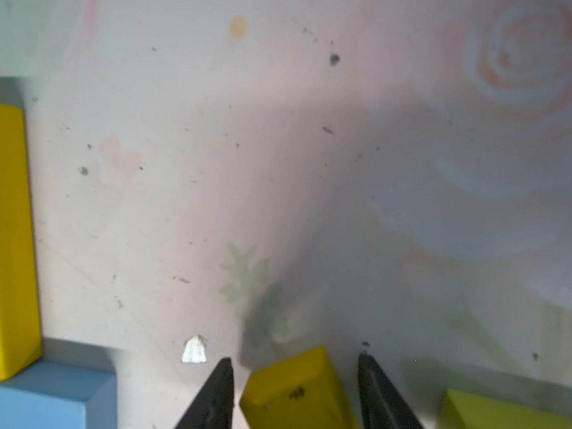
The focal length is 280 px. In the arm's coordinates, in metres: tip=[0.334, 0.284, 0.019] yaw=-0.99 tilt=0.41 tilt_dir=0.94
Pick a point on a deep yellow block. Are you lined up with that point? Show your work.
Deep yellow block: pixel (292, 400)
Spot straight below the gripper: (288, 366)
Gap right in the image ≈ 0.002 m
Gap up in the image ≈ -0.004 m
Image right, in the arm's axes = (cos(yaw), sin(yaw)) = (cos(-0.99), sin(-0.99)) = (0.549, -0.836)
Image up, in the arm's axes = (-sin(yaw), cos(yaw)) = (0.836, 0.549)
Move = gap right · image right + gap up · image up = 0.002 · (0.549, -0.836) + (-0.004) · (0.836, 0.549) = (-0.002, -0.004) m
Goal = tip + move = (0.334, 0.284) + (-0.002, -0.004) = (0.332, 0.280) m
Length of the move = √((-0.002)² + (-0.004)²) = 0.004 m
Lined up (within 0.02 m)? 0.004 < 0.02, so yes
